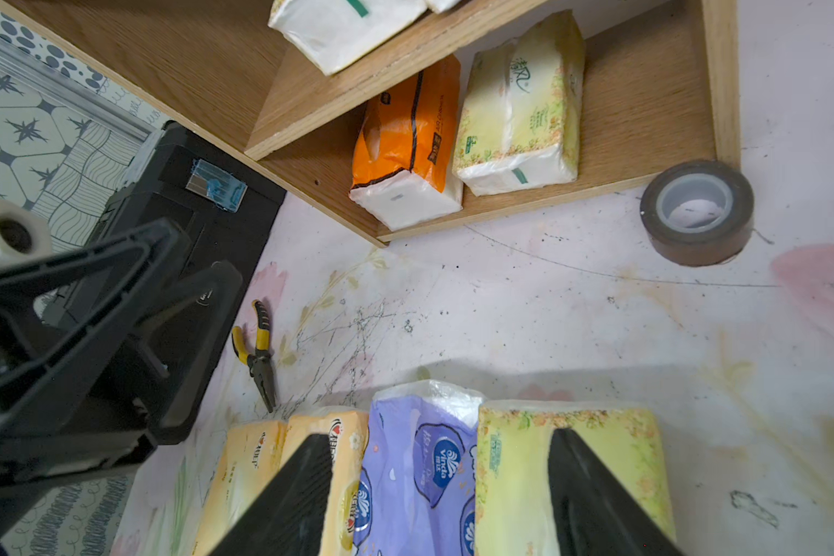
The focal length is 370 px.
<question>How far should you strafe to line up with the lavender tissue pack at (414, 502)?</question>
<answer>Left: 0.015 m</answer>
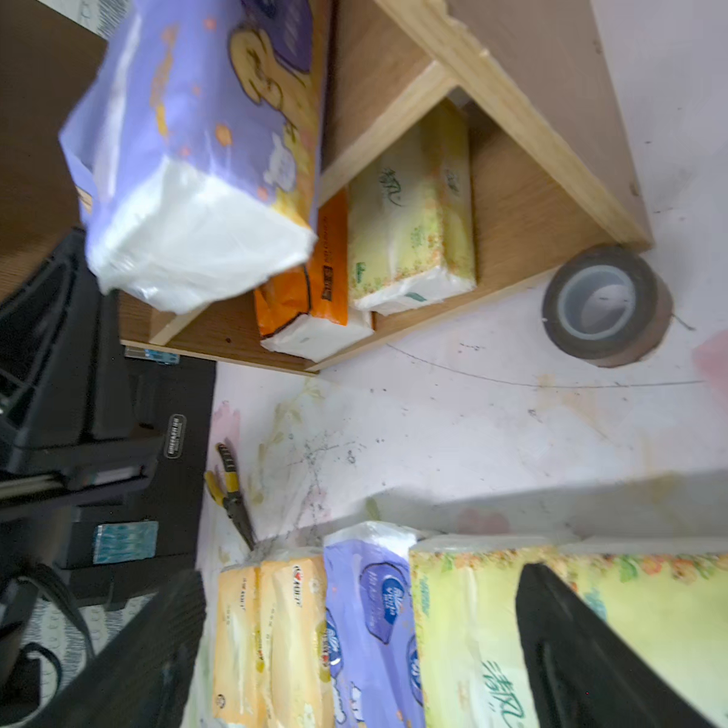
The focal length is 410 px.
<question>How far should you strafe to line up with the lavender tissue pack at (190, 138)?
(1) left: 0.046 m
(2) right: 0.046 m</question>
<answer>(1) left: 0.046 m</answer>
